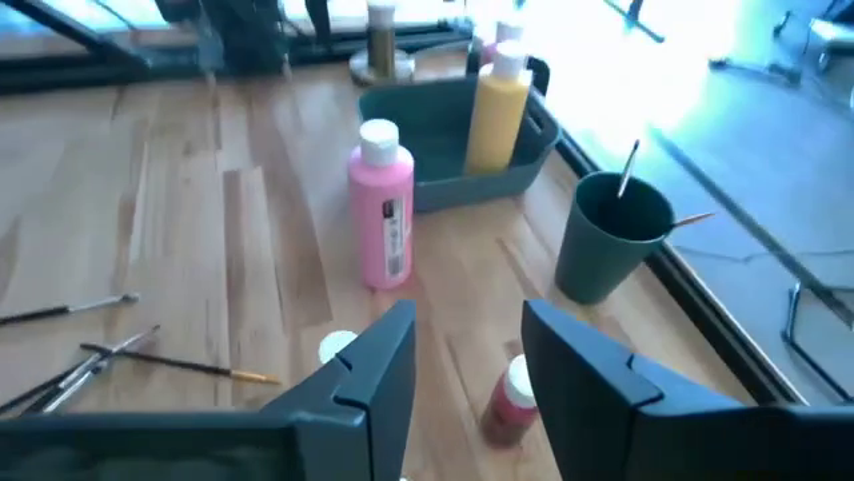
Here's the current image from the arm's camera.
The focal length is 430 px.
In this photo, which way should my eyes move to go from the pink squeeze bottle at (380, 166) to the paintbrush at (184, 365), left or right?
Left
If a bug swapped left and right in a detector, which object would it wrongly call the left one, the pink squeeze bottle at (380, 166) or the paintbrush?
The pink squeeze bottle
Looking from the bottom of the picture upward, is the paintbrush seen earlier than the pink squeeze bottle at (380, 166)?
Yes
